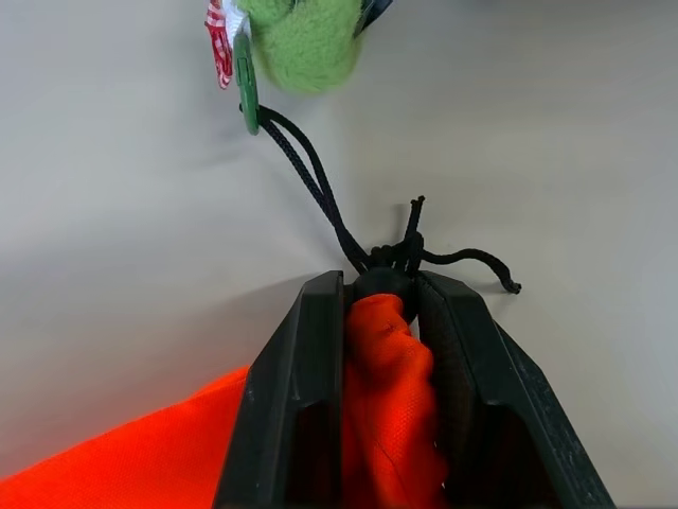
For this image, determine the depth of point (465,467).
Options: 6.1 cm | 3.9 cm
6.1 cm

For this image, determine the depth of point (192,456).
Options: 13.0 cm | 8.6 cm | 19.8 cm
8.6 cm

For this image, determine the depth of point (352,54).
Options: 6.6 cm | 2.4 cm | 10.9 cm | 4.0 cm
10.9 cm

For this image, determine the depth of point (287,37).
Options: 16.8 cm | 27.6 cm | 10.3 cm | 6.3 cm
10.3 cm

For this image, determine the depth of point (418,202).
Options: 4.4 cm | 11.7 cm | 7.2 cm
11.7 cm

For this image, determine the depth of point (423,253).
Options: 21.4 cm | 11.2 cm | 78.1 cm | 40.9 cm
11.2 cm

